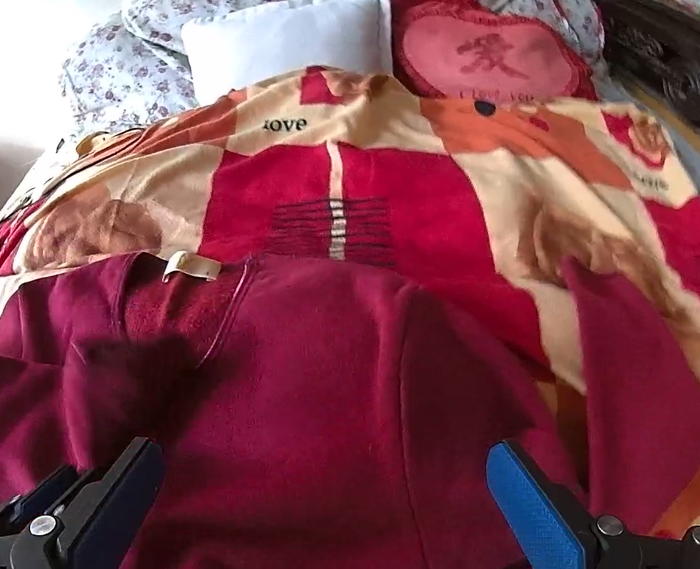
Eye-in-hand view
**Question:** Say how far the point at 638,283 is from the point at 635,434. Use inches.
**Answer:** Around 7.3 inches.

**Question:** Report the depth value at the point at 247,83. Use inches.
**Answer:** 23.8 inches, roughly.

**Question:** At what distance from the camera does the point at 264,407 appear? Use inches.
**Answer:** About 7.7 inches from the camera.

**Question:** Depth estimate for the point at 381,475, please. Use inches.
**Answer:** It's about 6.8 inches away.

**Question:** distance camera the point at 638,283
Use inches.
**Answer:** Roughly 11.6 inches from the viewpoint.

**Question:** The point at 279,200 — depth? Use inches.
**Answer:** Around 14.5 inches.

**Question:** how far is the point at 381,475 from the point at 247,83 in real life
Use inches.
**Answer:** roughly 25.8 inches

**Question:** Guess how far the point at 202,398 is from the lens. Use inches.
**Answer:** It's roughly 8.0 inches from the lens.

